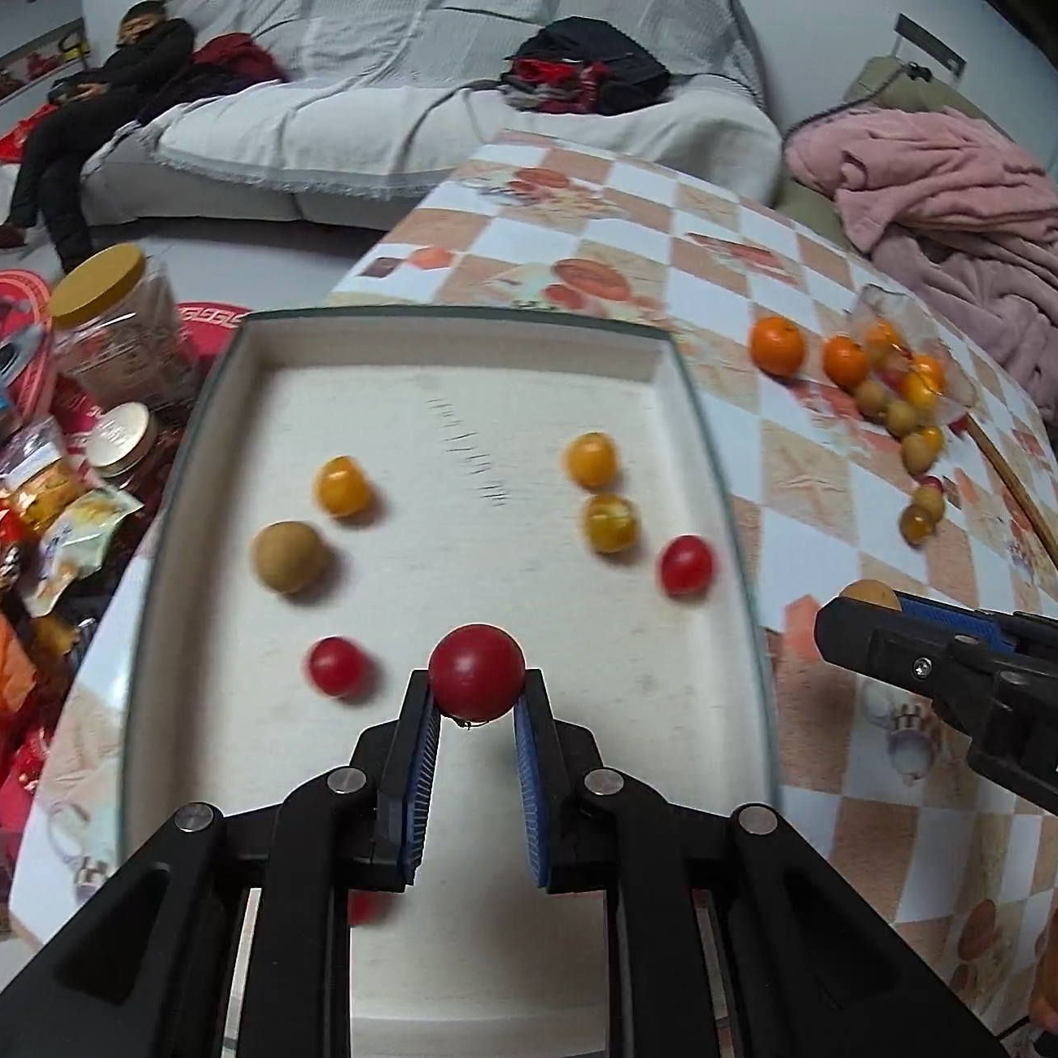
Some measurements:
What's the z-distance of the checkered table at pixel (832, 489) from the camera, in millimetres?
225 millimetres

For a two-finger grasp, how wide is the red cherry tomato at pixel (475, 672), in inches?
0.8 inches

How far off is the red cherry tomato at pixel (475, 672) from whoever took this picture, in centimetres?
10.4 centimetres

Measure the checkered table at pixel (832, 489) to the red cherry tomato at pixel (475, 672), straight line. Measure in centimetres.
23.7 centimetres

